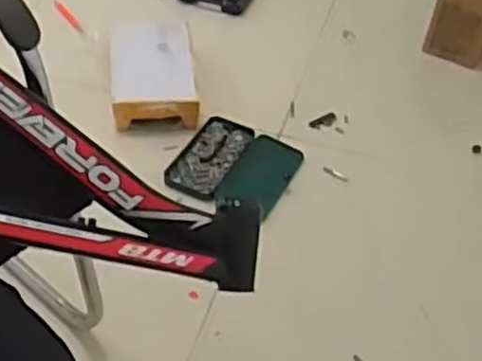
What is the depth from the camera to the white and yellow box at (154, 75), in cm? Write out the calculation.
Edge pixels: (154, 20), (154, 122)
Physical size parallel to the image plane ~ 25.3 cm
Size in the image = 122 - 20 = 102 px
Focal length ~ 720 px
Depth = focal length * physical size / size in the image = 720 * 25.3 / 102 = 178.6 cm
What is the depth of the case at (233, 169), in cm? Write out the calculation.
Edge pixels: (183, 148), (287, 189)
Physical size parallel to the image plane ~ 25.0 cm
Size in the image = sqrt((287 - 183)**2 + (189 - 148)**2) = 112 px
Depth = focal length * physical size / size in the image = 720 * 25.0 / 112 = 160.7 cm
